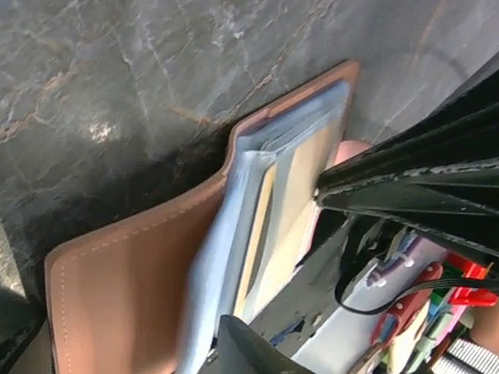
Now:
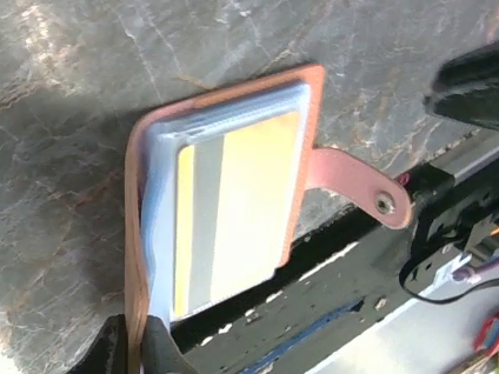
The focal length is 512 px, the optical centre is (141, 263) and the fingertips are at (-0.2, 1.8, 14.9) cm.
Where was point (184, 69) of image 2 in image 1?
[176, 100]
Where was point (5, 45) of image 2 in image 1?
out of view
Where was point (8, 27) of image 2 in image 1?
out of view
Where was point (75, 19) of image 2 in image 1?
[69, 40]
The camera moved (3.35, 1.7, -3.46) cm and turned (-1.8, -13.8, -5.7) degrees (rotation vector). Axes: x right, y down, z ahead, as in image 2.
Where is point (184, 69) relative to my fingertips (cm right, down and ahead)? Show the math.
Same point in image 1: (176, 100)
Lens distortion: small
Without the rotation = (176, 100) rotated by (1.8, 13.8, 5.7) degrees = (324, 84)
Disparity in x = 324 − 184 = 140 px
Pixels from centre = 324 − 141 = 183 px
Depth = (focal length × move right − pixels from centre × move ahead) / disparity = (512 × 3.35 − 183 × (-3.46)) / 140 = (1715.2 − (-633.18)) / 140 = 2348.38 / 140 = 16.8 cm
Right of the camera = (x − centre x) × depth / focal length = (184 − 141) × 16.8 / 512 = 1.4 cm
Down from the camera = (y − centre y) × depth / focal length = (69 − 263) × 16.8 / 512 = -6.4 cm
From the fingertips = (right, down, depth) − fingertips = (1.4, -6.4, 16.8) − (-0.2, 1.8, 14.9) = (1.6, -8.2, 1.9) cm
Between the fingers? no
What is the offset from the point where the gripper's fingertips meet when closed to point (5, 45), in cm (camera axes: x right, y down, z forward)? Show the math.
Same point in image 1: out of view, so can't triangulate
Depth by eye ≈ 13.4 cm
Right of the camera = (x − centre x) × depth / focal length = (5 − 141) × 13.4 / 512 = -3.6 cm
Down from the camera = (y − centre y) × depth / focal length = (45 − 263) × 13.4 / 512 = -5.7 cm
From the fingertips = (right, down, depth) − fingertips = (-3.6, -5.7, 13.4) − (-0.2, 1.8, 14.9) = (-3.4, -7.5, -1.5) cm
Between the fingers? no
